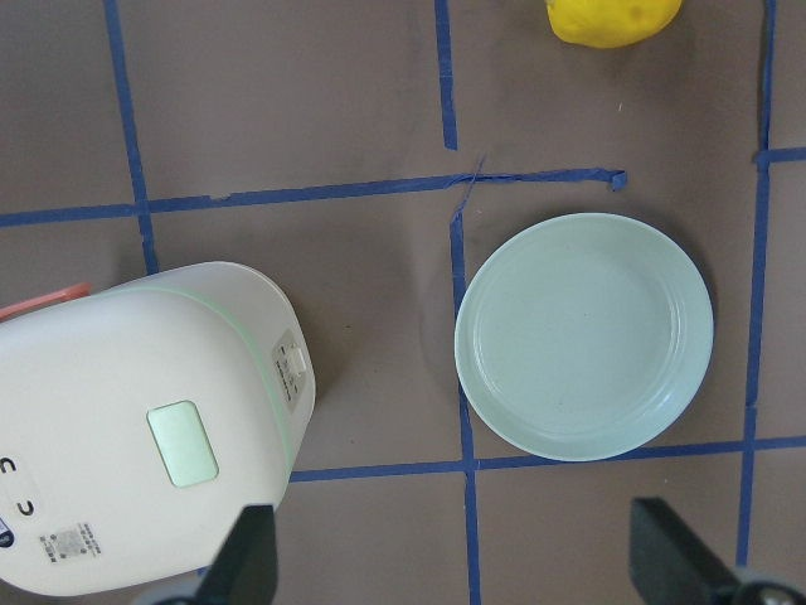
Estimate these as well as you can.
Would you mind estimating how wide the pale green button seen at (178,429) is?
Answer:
I'd put it at 2.5 centimetres.
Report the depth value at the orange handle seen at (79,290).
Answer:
Estimated at 33.0 centimetres.
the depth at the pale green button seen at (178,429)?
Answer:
Roughly 29.6 centimetres.
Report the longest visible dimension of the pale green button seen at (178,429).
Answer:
4.4 centimetres or so.
